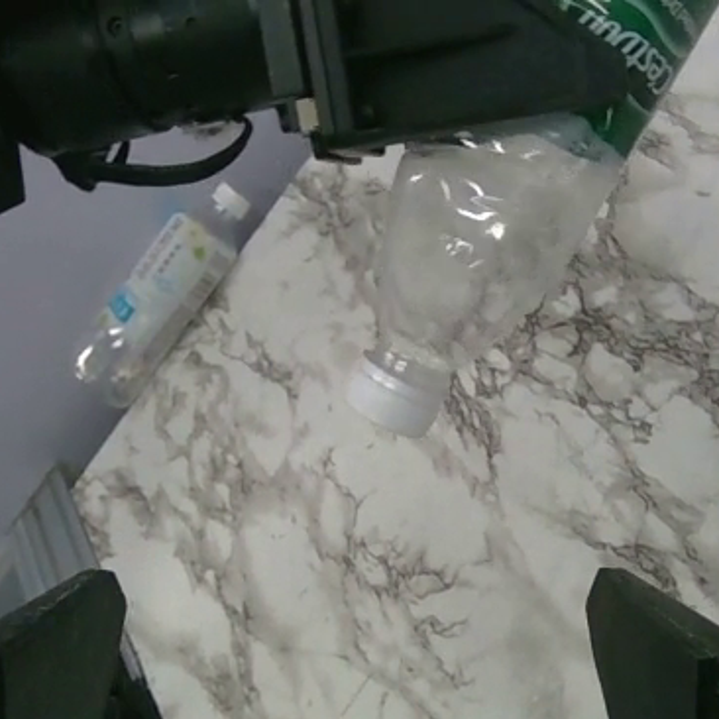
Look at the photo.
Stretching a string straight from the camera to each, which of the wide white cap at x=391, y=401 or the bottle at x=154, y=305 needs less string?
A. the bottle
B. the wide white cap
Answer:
B
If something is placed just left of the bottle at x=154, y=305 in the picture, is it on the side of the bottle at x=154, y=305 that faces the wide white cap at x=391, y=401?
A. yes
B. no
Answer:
B
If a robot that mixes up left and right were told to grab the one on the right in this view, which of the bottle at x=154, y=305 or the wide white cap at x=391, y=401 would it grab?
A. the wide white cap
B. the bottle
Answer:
B
